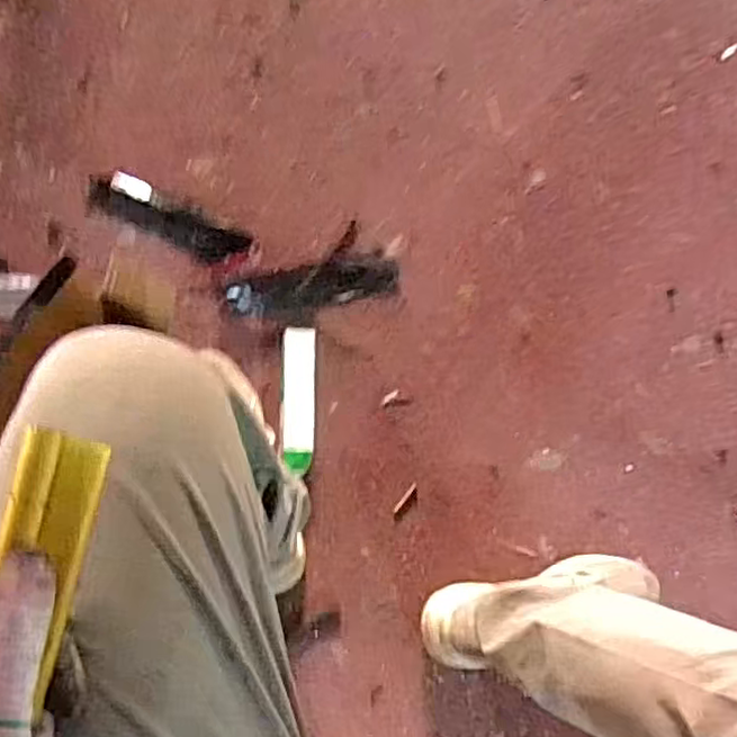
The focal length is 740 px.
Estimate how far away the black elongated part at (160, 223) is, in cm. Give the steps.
Opposite edges: (91, 176), (247, 255)
True size ≈ 21.2 cm
Size in pixels = √((247 − 91)² + (255 − 176)²) = 175 px
Distance = focal length × true size / size in pixels = 740 × 21.2 / 175 = 89.6 cm
